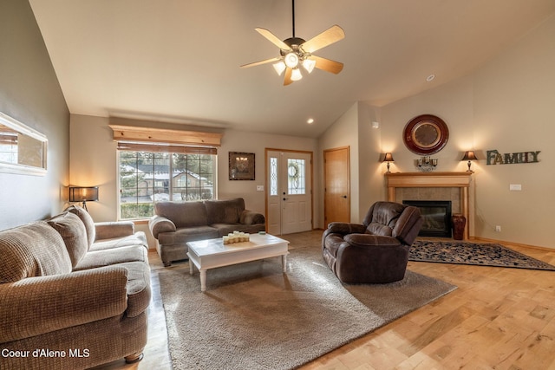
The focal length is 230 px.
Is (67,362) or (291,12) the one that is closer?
(67,362)

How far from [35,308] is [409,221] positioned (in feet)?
10.7

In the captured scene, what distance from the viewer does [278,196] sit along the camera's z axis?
5.67 m

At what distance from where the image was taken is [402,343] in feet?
5.83

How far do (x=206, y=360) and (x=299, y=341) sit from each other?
681 millimetres

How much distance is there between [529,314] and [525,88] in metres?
4.24

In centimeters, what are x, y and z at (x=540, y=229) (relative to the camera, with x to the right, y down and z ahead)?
(464, 78, 412)

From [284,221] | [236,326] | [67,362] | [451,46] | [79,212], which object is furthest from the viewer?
[284,221]

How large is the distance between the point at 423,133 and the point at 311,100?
2.64 metres

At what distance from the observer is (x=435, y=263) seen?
3.44 m

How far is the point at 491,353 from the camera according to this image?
5.50ft

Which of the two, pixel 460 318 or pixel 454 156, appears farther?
pixel 454 156

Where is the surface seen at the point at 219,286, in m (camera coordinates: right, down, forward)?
(-0.68, 1.20, 2.75)

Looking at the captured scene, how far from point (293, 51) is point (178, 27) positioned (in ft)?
4.97

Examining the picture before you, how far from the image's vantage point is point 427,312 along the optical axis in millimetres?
2195

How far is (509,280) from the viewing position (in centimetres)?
286

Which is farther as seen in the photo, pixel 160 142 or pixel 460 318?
pixel 160 142

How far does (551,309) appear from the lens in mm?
2213

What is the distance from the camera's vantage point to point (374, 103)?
17.2 ft

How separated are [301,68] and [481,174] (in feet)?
14.0

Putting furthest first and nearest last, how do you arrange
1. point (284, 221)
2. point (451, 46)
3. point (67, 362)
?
1. point (284, 221)
2. point (451, 46)
3. point (67, 362)

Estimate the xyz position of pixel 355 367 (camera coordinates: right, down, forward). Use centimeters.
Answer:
(52, 122, 156)

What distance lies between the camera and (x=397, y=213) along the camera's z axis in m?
3.09
